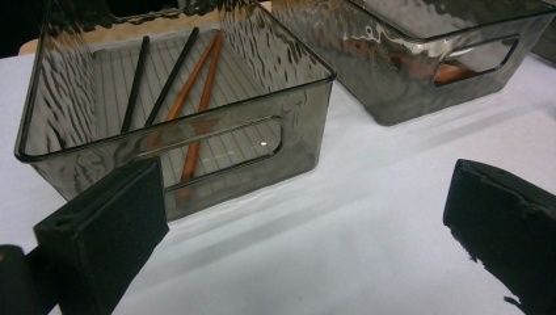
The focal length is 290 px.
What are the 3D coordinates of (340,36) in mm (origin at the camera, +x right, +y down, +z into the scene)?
(57, -111, 259)

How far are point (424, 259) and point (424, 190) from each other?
0.169ft

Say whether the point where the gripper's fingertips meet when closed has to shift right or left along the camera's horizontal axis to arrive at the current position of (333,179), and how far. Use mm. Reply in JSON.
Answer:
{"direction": "right", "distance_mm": 31}

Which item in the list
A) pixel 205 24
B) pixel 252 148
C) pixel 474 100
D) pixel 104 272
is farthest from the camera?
pixel 205 24

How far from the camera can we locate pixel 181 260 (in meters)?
0.166

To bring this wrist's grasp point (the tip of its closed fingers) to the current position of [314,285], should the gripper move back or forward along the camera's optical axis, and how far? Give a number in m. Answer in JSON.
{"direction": "forward", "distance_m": 0.044}

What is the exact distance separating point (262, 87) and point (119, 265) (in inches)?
9.10

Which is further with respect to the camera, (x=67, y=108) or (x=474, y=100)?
(x=474, y=100)

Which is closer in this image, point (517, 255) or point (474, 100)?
point (517, 255)

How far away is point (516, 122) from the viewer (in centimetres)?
24.9

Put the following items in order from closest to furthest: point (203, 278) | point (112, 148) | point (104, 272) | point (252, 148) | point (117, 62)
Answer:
1. point (104, 272)
2. point (112, 148)
3. point (203, 278)
4. point (252, 148)
5. point (117, 62)

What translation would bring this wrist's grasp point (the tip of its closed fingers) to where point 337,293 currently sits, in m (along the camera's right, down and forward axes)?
(0.023, 0.066, 0.041)

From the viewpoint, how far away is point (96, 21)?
30.8 cm

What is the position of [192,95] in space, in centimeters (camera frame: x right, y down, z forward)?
(-8.1, -5.9, 26.9)

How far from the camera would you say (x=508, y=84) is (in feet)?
0.951

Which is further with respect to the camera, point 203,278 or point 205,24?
point 205,24

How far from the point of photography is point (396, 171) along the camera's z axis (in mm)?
212

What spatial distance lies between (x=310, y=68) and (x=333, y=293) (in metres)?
0.134

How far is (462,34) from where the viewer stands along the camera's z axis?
198 millimetres

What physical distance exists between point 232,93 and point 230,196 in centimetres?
11.9

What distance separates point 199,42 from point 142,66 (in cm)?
7.6

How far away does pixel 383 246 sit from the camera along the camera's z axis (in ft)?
0.567

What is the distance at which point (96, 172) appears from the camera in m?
0.132

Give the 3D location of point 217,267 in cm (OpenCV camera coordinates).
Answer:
(-3.5, 6.3, 16.3)

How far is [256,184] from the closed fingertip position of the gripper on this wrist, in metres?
0.084

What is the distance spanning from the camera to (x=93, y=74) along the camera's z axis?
0.960ft

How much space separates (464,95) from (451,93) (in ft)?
0.068
